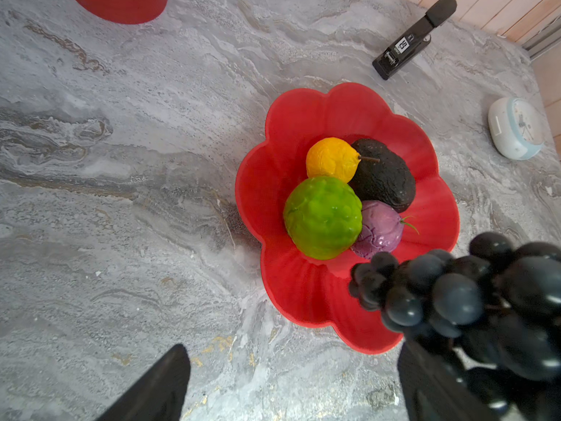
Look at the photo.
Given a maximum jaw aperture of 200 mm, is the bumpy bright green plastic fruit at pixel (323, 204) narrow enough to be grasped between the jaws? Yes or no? Yes.
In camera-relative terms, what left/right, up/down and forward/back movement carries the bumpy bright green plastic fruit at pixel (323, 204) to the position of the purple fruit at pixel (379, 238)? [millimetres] right 59; down 30; forward 34
